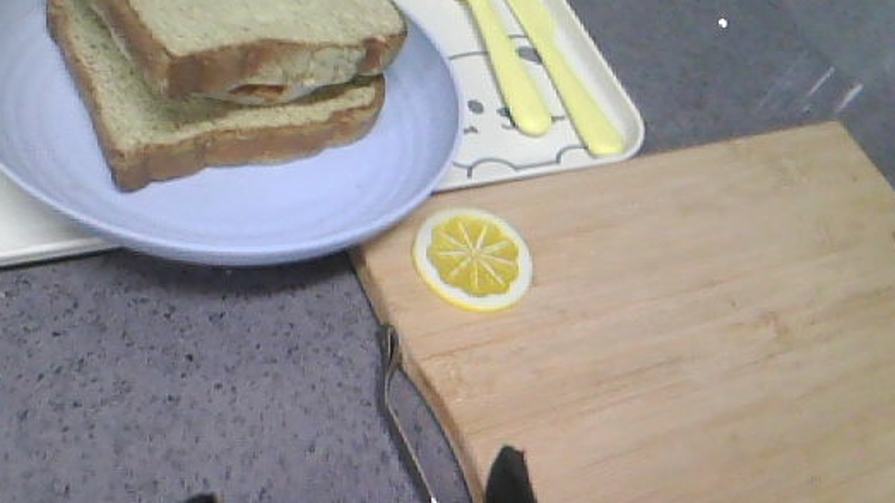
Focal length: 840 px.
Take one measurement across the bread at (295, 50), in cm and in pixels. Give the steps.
Physical size ≈ 12.5 cm
Endpoints: (124, 50), (397, 50)
Apparent size = 397 - 124 = 273 px
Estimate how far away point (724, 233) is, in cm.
43.7
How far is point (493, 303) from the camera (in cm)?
37.8
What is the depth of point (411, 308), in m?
0.37
